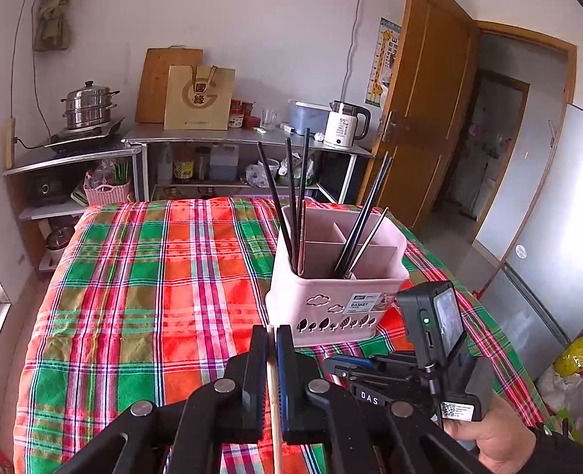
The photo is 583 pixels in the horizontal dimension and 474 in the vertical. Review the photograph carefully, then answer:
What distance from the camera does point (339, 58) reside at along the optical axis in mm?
1411

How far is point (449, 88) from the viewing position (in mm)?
1311

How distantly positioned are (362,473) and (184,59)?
1.578 meters

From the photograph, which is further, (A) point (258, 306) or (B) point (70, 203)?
(B) point (70, 203)

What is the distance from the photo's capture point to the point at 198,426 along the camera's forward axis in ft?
0.179

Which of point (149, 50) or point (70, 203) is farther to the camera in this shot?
point (149, 50)

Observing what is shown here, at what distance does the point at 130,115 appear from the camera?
3.864 ft

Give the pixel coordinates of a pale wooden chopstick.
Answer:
(274, 412)

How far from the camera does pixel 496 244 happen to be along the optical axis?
7.548 ft

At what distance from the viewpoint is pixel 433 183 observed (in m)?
1.759

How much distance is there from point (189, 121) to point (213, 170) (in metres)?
0.362

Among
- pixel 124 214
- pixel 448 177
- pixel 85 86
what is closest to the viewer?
pixel 124 214

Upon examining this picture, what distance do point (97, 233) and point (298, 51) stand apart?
148.8 centimetres

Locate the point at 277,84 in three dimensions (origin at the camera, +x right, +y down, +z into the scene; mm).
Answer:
(-70, -907, 1402)

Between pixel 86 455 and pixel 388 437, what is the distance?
0.085 metres

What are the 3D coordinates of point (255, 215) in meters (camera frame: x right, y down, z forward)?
(-0.074, -0.046, 0.556)

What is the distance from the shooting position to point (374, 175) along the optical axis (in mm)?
1457

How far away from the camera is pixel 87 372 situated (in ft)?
0.663
